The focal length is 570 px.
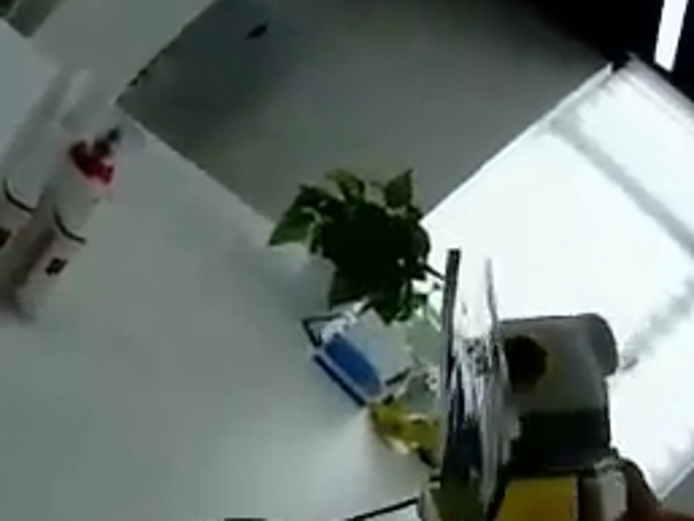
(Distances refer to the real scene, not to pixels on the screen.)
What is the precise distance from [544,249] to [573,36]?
130.2 centimetres

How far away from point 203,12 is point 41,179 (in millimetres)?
3776

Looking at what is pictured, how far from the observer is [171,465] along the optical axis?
0.431 metres

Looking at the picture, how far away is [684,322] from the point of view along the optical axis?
230.5 centimetres

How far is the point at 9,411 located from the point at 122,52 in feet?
9.521

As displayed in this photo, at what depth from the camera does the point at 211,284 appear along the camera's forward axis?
0.895 metres

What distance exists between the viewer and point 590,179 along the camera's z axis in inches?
104.37

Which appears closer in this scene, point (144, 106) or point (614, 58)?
point (614, 58)

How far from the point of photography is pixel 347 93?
10.319 feet

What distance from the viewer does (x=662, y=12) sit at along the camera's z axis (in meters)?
2.048

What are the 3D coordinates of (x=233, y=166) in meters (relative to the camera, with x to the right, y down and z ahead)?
(-0.662, -0.547, 3.224)

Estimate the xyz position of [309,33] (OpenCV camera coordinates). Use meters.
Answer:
(-0.282, -1.401, 3.348)

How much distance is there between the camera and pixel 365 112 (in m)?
3.076

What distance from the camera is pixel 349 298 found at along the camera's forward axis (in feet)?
3.917

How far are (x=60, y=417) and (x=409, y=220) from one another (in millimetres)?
1017

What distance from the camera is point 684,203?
246.1 centimetres

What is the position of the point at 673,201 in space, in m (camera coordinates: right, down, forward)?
(1.587, -0.338, 2.482)

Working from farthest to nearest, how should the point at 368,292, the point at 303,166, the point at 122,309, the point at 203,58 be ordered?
the point at 203,58, the point at 303,166, the point at 368,292, the point at 122,309

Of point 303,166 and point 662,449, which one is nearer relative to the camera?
point 662,449

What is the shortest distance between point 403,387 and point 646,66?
2519 mm

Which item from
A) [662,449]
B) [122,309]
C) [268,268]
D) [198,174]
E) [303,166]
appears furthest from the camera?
[303,166]

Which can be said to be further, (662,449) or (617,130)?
(617,130)

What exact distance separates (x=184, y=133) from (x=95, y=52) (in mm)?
870
